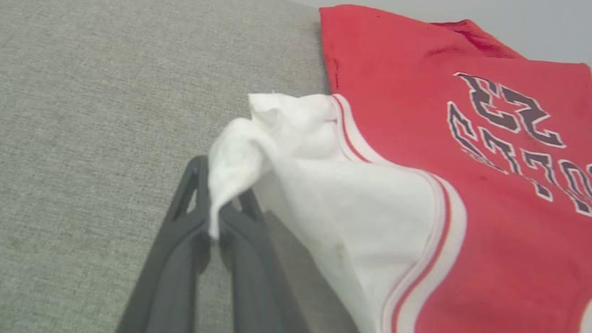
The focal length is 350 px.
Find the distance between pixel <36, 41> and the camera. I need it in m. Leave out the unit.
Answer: 0.182
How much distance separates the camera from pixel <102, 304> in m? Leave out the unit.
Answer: 0.120
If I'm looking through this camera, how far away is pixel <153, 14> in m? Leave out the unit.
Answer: 0.244
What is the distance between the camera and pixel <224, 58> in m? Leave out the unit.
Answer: 0.235
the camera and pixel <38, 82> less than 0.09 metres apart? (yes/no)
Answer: no
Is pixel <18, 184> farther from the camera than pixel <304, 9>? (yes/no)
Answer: no
